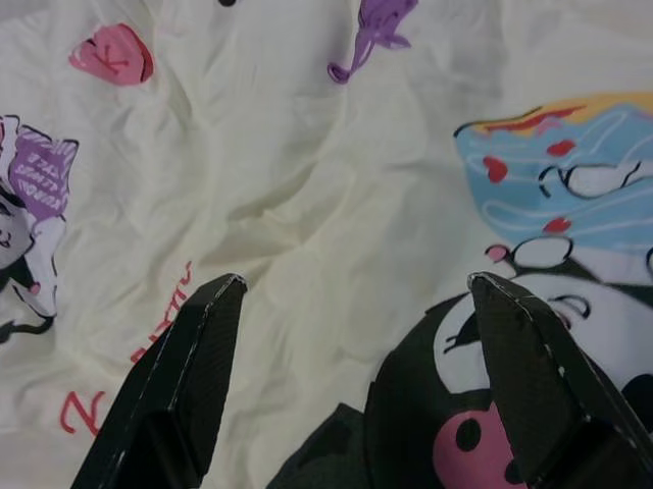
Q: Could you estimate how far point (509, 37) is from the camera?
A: 26.5 cm
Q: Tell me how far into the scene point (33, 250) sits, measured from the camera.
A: 32.2 cm
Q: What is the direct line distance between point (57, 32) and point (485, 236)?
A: 42.0 cm
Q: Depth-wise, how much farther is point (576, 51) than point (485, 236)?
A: 5.7 cm
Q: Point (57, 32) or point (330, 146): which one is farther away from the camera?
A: Point (57, 32)
